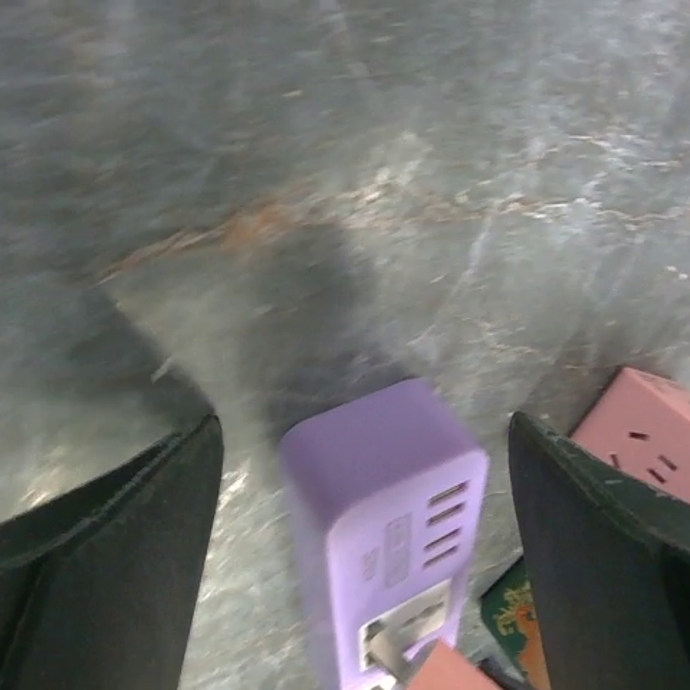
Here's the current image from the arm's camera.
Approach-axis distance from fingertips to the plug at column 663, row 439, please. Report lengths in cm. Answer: 3.6 centimeters
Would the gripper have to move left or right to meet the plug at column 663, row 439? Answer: right
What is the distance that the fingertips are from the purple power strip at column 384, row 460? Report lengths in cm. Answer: 1.3 centimeters
